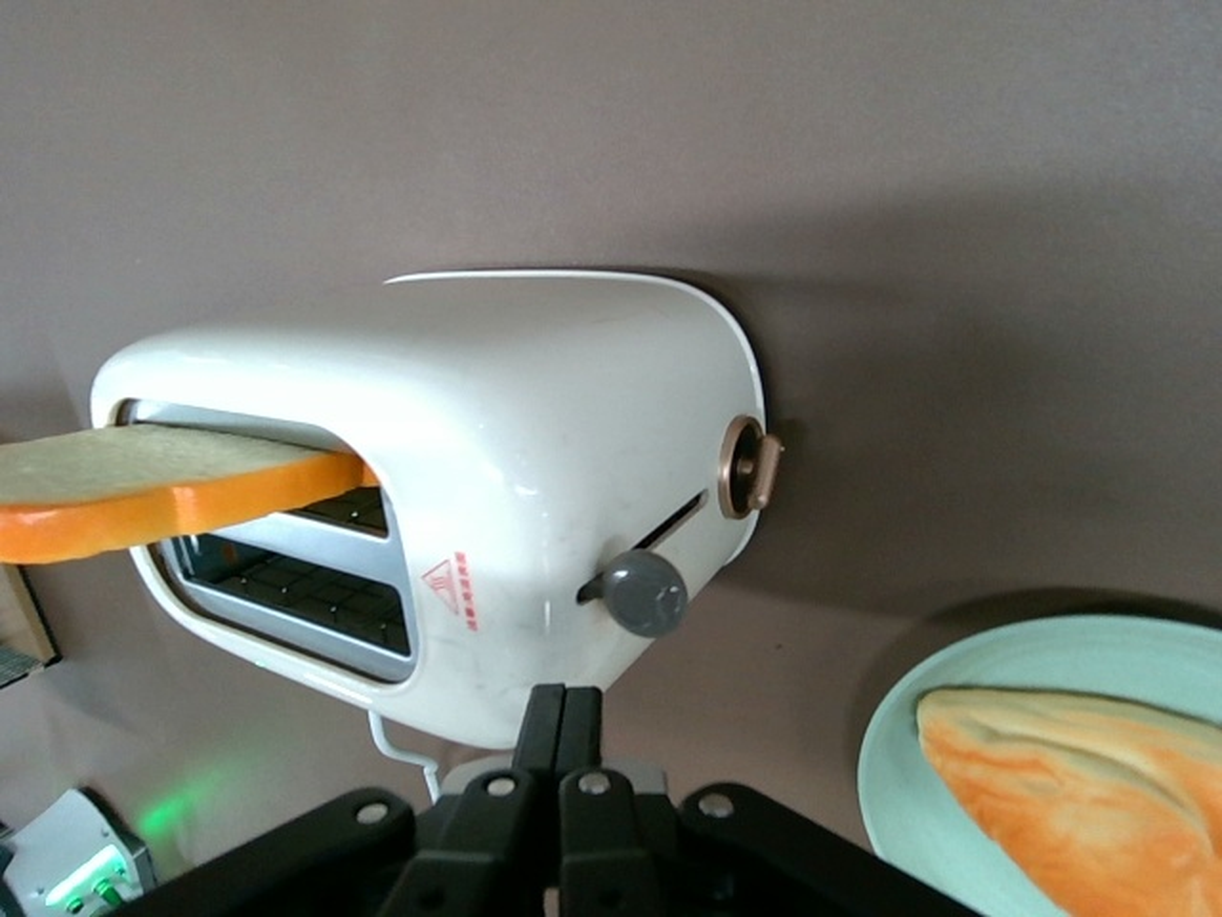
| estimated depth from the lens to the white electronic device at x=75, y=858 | 0.907 meters. |
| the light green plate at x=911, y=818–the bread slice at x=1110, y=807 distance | 0.095 meters. |
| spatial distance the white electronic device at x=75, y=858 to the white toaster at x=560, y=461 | 1.094 meters. |
